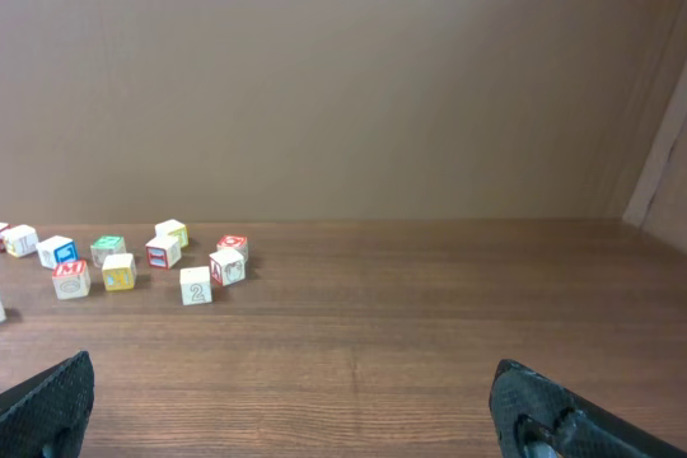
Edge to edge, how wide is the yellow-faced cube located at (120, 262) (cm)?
3.6 centimeters
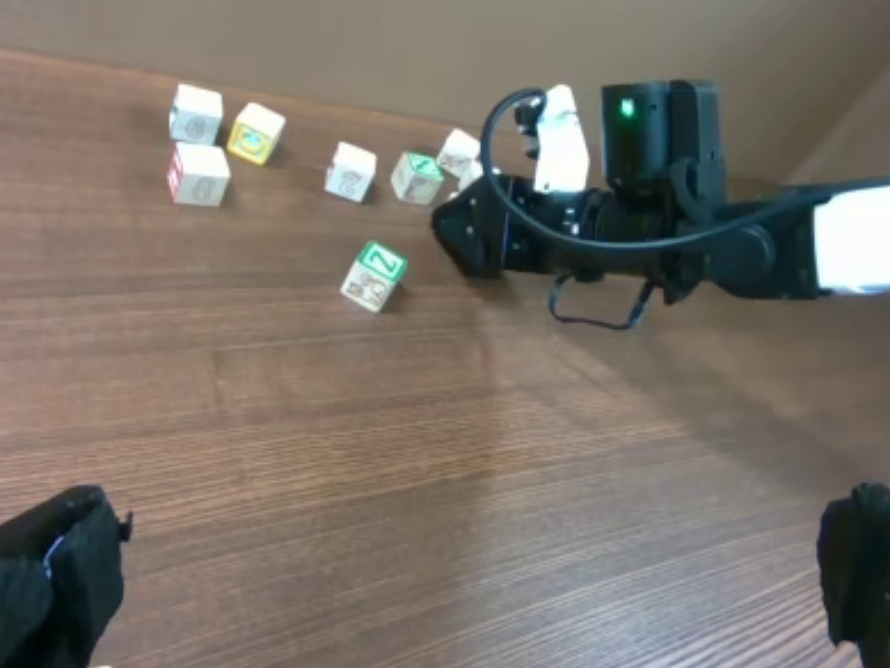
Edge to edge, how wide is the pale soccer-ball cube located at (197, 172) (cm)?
3.7 centimeters
